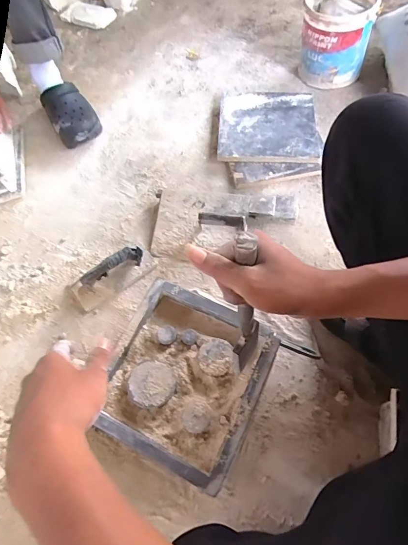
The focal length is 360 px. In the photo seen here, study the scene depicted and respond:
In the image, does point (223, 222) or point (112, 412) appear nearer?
point (112, 412)

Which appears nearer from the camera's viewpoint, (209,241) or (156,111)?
(209,241)

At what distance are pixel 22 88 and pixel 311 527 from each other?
1242 mm

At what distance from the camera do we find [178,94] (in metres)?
0.992

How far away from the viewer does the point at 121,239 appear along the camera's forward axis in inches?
32.46

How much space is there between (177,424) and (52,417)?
0.317m

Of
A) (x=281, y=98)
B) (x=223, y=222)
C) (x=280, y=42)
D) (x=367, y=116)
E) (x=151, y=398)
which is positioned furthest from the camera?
(x=280, y=42)

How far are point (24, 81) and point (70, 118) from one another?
356 millimetres

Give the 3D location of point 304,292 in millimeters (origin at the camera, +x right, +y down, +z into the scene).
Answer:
(88, 17, 312)

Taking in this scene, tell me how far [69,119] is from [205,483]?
82.3 centimetres

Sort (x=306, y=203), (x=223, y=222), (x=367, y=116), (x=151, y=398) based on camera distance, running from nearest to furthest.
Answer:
(x=367, y=116)
(x=151, y=398)
(x=223, y=222)
(x=306, y=203)

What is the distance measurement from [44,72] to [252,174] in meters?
0.572

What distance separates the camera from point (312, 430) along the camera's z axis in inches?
24.52

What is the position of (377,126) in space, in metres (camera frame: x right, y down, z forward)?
(0.192, -0.162, 0.388)

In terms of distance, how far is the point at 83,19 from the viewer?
1172 millimetres

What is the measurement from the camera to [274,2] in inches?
45.32

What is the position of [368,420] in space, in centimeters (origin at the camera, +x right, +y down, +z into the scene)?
(28.4, 25.4, 61.9)

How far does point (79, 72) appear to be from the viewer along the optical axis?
3.528 ft

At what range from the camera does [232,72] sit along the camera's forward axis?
102.1cm

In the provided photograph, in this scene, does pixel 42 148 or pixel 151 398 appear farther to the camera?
pixel 42 148

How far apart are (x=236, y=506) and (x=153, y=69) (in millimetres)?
1100

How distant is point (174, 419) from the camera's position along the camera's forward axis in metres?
0.552

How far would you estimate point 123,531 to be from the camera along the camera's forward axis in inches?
8.69
